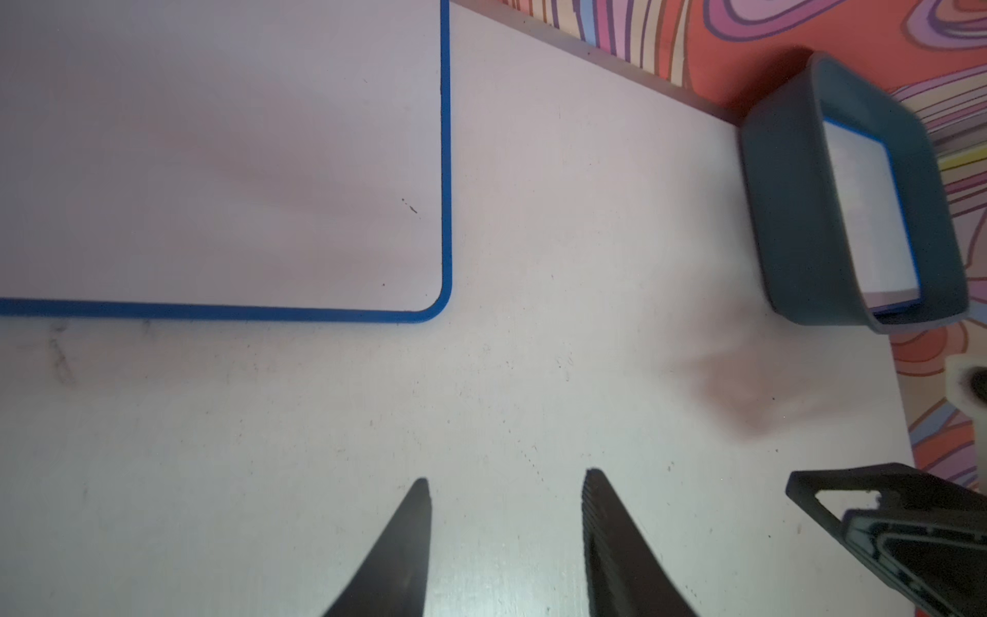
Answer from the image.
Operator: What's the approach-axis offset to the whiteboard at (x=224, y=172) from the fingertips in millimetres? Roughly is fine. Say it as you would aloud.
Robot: One hundred one millimetres.
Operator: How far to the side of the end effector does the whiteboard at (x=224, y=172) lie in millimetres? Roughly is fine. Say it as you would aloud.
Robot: Left one hundred twenty-two millimetres.
